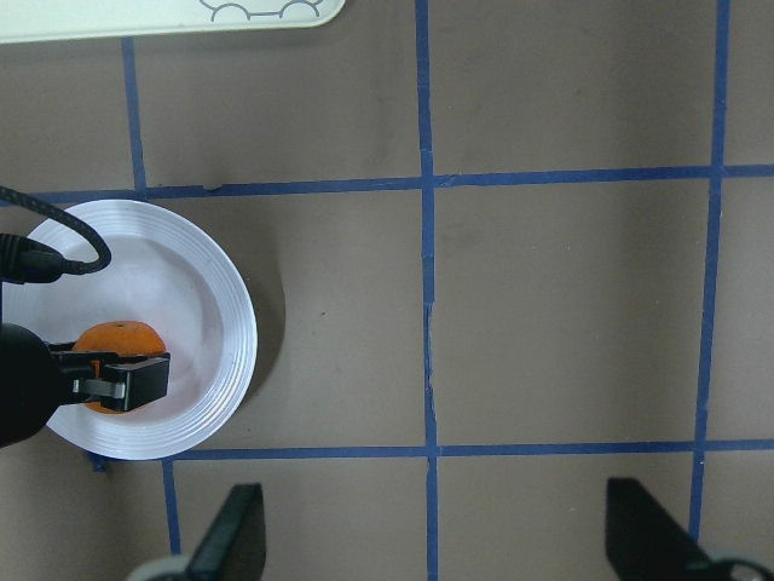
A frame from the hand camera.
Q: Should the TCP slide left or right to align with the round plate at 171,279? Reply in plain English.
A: To grasp the round plate at 171,279, the jaws have to slide left.
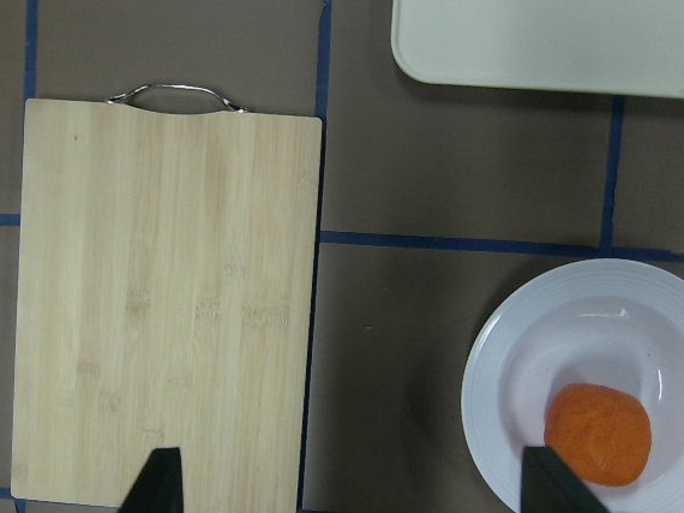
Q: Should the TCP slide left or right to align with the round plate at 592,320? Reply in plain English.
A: To grasp the round plate at 592,320, the jaws have to slide right.
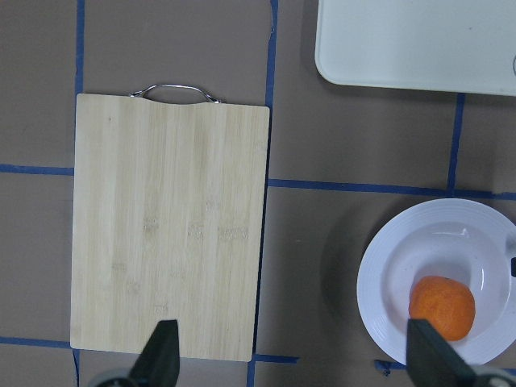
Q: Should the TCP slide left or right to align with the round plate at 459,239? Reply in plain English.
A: To grasp the round plate at 459,239, the jaws have to slide right.
